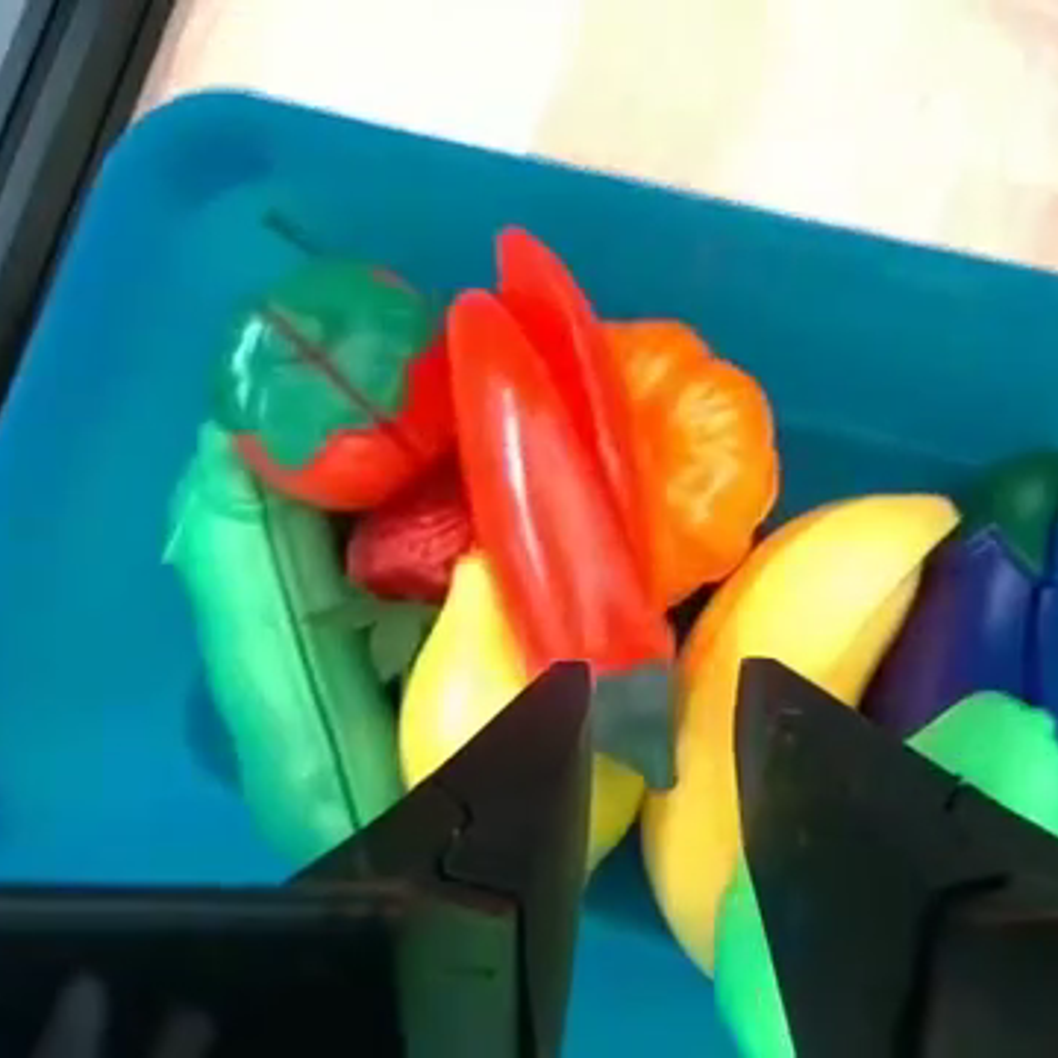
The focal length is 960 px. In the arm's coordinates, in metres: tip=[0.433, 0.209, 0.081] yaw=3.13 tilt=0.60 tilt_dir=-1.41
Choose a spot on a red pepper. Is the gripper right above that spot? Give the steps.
Red pepper: at (530, 468)
Spot straight below the gripper: (677, 719)
Offset right in the picture ≈ -0.019 m
Offset up in the picture ≈ 0.034 m
Picture right, in the arm's axes = (cos(yaw), sin(yaw)) = (cos(3.13), sin(3.13)) = (-1.000, 0.012)
Picture up, in the arm's axes = (-sin(yaw), cos(yaw)) = (-0.012, -1.000)
Move = offset right * picture right + offset up * picture up = -0.019 * (-1.000, 0.012) + 0.034 * (-0.012, -1.000) = (0.019, -0.034) m
Target = tip + move = (0.433, 0.209) + (0.019, -0.034) = (0.452, 0.175) m
Length of the move = sqrt(0.019^2 + (-0.034)^2) = 0.039 m
Lined up (within 0.02 m)? 0.039 >= 0.02, so no
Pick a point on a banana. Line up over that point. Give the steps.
Banana: at (809, 636)
Spot straight below the gripper: (677, 719)
Offset right in the picture ≈ 0.020 m
Offset up in the picture ≈ 0.012 m
Picture right, in the arm's axes = (cos(yaw), sin(yaw)) = (cos(3.13), sin(3.13)) = (-1.000, 0.012)
Picture up, in the arm's axes = (-sin(yaw), cos(yaw)) = (-0.012, -1.000)
Move = offset right * picture right + offset up * picture up = 0.020 * (-1.000, 0.012) + 0.012 * (-0.012, -1.000) = (-0.020, -0.012) m
Target = tip + move = (0.433, 0.209) + (-0.020, -0.012) = (0.413, 0.197) m
Length of the move = sqrt((-0.020)^2 + (-0.012)^2) = 0.023 m
Already lined up (within 0.02 m)? 0.023 >= 0.02, so no
